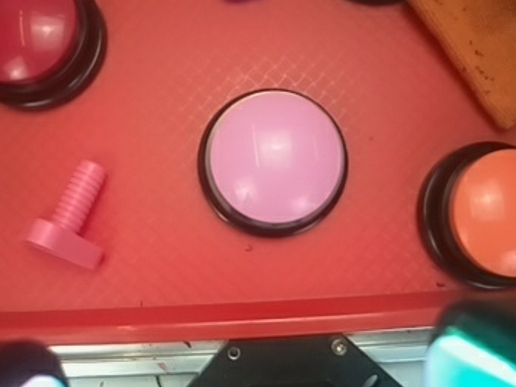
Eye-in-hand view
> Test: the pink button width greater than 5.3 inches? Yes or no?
no
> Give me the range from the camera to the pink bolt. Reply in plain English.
It's 10.4 inches away.
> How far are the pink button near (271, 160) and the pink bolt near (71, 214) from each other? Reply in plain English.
About 4.4 inches apart.
